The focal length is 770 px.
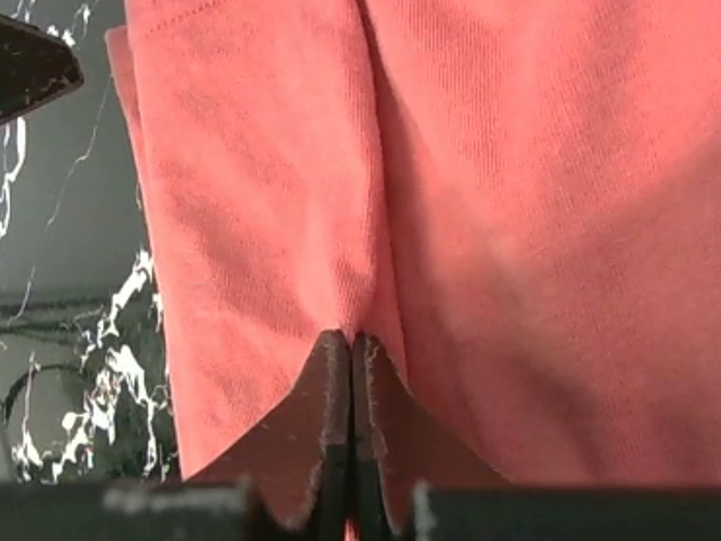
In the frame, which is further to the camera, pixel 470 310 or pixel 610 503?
pixel 470 310

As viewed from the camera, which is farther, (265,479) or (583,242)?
(583,242)

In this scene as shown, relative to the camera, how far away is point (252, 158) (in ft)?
0.574

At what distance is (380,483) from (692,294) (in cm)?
6.2

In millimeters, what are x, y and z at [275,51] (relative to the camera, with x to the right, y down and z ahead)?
(-19, -49, 169)

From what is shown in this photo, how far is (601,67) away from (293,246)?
7.8cm

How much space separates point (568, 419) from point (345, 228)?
0.056 m

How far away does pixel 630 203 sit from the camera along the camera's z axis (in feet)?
0.391

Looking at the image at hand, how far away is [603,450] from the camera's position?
126 millimetres

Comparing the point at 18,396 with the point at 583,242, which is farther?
the point at 18,396

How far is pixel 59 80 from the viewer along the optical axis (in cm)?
19.5

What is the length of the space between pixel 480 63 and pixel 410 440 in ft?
0.246

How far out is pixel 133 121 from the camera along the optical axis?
0.708 feet

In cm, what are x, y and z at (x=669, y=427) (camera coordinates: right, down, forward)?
(4.8, 2.4, 11.8)

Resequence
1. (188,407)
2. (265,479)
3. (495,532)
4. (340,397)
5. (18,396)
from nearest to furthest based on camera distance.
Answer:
(495,532)
(265,479)
(340,397)
(188,407)
(18,396)

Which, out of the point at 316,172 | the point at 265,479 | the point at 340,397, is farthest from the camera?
the point at 316,172

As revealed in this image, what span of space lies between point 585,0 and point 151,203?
0.117 m

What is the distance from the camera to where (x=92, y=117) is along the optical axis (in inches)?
10.89

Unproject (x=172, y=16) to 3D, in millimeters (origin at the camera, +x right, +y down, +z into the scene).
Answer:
(-45, -61, 180)

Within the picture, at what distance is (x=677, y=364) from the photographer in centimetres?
11.6

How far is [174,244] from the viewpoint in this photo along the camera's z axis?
18.7 cm

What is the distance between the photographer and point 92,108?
0.276 meters

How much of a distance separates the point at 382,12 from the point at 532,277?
0.061 metres
